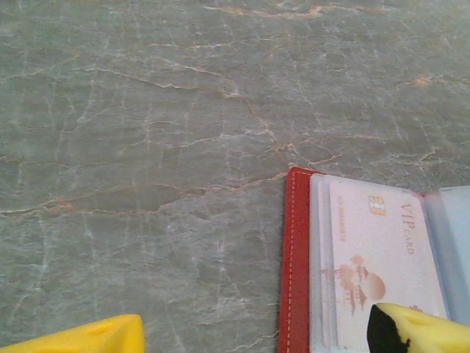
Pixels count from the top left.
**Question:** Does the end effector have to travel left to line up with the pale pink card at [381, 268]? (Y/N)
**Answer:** N.

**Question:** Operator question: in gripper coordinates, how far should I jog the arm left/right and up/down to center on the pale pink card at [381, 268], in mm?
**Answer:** 60 millimeters right, then 25 millimeters down.

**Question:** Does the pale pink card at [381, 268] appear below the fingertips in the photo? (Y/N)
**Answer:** N.

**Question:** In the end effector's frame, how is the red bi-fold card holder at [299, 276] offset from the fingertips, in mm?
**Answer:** 21 millimeters right, then 28 millimeters down, then 56 millimeters forward.

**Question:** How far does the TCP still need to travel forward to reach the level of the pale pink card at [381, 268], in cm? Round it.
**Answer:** 6 centimeters.

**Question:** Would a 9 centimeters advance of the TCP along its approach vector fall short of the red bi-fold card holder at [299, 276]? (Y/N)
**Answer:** N.

